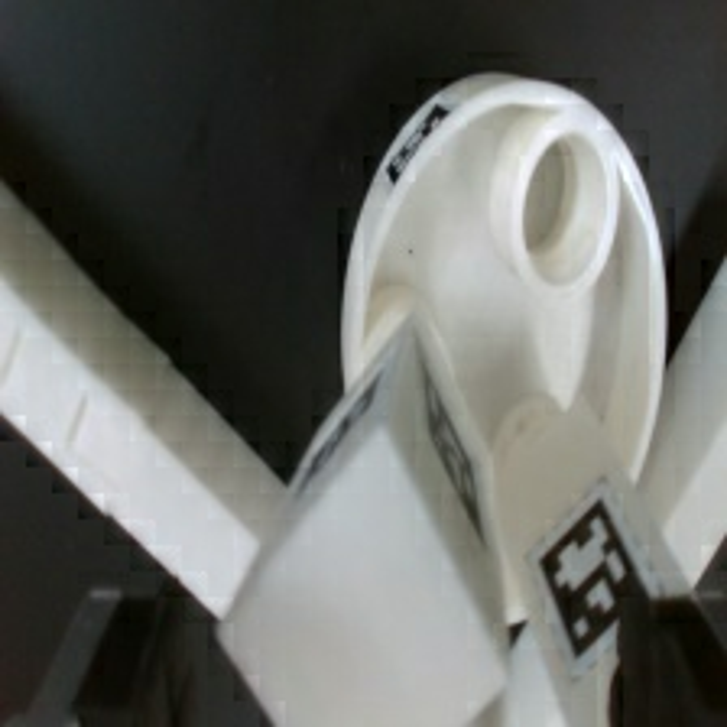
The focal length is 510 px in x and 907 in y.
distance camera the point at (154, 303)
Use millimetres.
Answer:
I'd say 175 mm.
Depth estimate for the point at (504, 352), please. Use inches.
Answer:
7.4 in.
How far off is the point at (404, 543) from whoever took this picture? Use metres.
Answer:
The camera is 0.080 m from the point at (404, 543).
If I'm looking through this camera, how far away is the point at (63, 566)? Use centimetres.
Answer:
Looks like 19.1 cm.
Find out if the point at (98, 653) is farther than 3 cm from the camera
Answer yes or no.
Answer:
yes
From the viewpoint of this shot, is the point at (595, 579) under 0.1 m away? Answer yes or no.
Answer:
no
